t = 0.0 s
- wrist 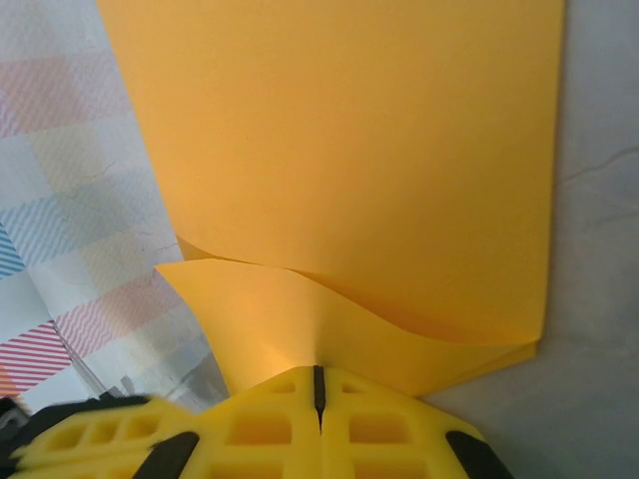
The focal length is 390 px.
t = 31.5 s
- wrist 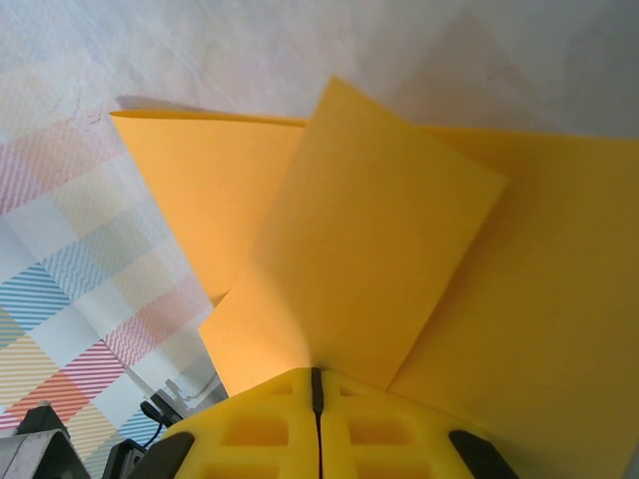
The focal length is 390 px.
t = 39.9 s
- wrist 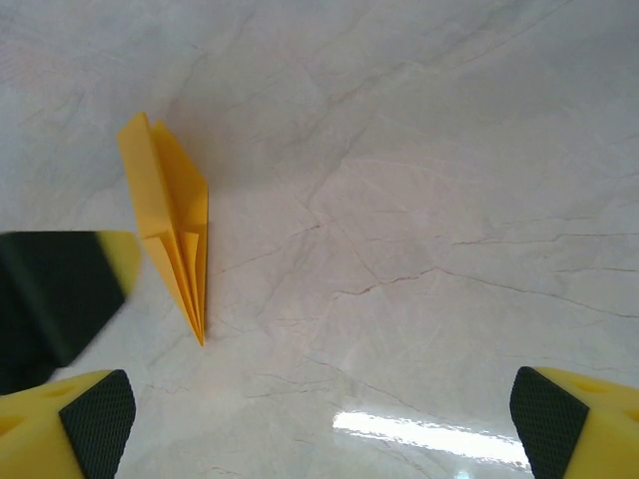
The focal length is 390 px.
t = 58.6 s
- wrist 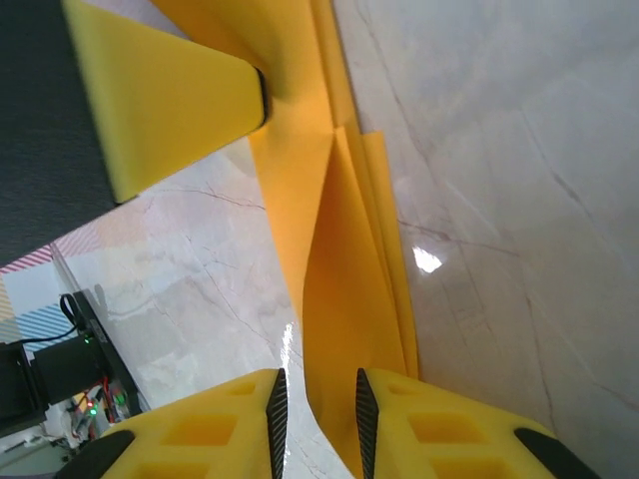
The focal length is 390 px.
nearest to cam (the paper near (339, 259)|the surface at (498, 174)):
The surface at (498, 174)
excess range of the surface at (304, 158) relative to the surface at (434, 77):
1.1 in
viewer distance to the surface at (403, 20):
2.8 in
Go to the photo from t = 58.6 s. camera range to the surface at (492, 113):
2.5 in
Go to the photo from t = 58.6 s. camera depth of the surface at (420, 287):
3.4 in
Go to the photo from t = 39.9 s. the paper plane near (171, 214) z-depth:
12.3 in
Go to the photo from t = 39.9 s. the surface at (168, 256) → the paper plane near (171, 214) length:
1.6 in
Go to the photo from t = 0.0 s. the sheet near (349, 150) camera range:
2.4 in
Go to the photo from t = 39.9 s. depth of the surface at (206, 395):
12.8 in
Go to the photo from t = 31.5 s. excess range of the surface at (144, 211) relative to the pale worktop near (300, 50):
2.7 in
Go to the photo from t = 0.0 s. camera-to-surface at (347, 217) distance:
2.6 in
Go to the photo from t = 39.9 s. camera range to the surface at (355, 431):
9.7 in
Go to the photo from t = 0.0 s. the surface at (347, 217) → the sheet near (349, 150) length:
0.5 in
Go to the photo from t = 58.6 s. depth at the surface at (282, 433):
3.4 in
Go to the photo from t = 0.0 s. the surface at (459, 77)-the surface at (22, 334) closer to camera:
The surface at (459, 77)
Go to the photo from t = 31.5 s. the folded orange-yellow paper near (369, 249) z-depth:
2.2 in
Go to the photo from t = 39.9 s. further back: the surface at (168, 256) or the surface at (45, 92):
The surface at (45, 92)
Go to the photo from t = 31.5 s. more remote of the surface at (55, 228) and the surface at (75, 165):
The surface at (55, 228)
